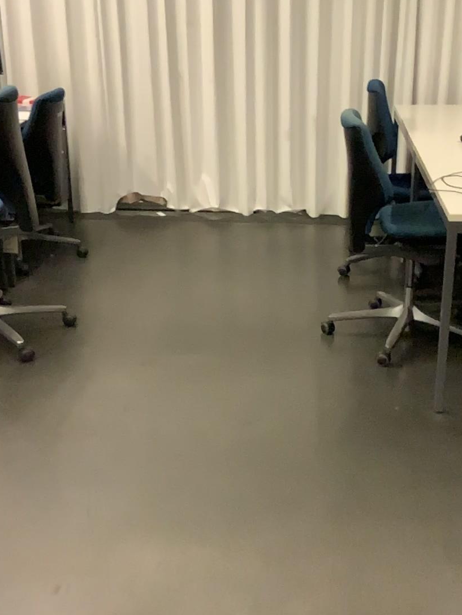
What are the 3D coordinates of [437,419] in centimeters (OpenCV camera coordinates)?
(72, 39, 310)

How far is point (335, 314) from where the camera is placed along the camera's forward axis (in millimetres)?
4056

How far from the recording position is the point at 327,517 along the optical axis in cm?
259

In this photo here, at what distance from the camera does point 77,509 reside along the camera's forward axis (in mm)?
2650

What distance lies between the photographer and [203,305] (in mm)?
4191

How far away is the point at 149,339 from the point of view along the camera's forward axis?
383cm

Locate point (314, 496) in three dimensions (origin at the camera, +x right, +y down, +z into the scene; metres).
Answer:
(0.25, 0.57, 2.69)

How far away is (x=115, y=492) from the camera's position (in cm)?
274

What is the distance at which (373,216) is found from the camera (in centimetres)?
359

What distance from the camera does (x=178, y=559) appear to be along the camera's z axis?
242cm

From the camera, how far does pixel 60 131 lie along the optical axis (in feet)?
15.9

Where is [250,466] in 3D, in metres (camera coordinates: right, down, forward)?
(0.06, 0.51, 2.86)
